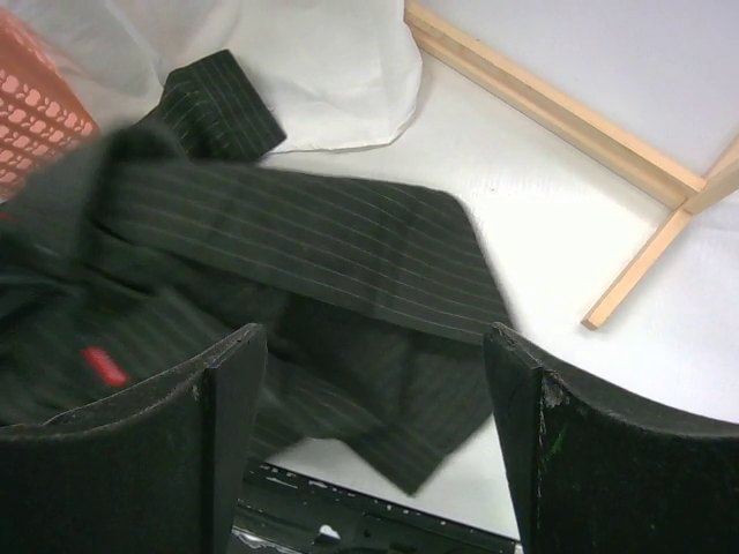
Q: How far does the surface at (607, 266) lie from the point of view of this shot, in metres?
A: 0.404
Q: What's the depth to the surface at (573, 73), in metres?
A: 0.440
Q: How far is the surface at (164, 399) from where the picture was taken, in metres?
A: 0.084
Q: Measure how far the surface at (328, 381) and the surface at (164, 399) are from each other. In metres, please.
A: 0.297
